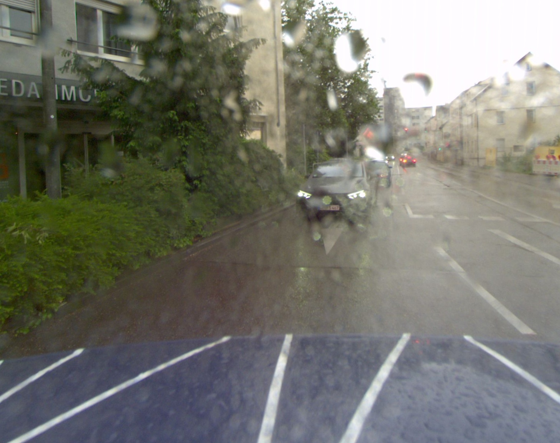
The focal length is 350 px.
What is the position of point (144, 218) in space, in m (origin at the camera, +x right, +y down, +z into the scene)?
(-1.96, -0.08, 5.23)

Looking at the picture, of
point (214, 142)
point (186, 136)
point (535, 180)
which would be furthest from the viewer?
point (535, 180)

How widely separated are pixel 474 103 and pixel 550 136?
26.3ft

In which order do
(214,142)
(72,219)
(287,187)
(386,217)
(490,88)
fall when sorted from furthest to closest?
1. (490,88)
2. (287,187)
3. (386,217)
4. (214,142)
5. (72,219)

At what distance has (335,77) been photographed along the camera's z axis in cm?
2721

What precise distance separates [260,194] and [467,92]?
133 ft

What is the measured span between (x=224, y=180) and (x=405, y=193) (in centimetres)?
1078

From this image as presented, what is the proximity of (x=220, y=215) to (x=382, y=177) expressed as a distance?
42.2 ft

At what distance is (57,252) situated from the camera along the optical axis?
3.82m

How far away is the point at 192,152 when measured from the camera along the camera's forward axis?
6462 millimetres

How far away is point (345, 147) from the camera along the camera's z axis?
38404 mm

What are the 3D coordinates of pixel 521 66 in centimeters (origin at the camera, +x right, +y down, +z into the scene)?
(2500, -1579, 3294)

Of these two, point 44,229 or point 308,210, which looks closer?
point 44,229

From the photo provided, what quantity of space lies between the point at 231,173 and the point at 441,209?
23.3 feet

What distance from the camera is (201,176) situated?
21.8 feet

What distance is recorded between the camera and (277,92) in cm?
1727

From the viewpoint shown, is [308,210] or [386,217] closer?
[308,210]

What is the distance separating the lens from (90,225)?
449 centimetres

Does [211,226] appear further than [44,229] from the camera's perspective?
Yes

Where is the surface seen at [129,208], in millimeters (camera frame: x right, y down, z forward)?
(-2219, -221, 5274)

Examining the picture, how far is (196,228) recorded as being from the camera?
6271 mm

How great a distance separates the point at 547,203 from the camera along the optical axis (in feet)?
72.2

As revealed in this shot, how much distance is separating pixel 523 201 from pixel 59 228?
1658 inches
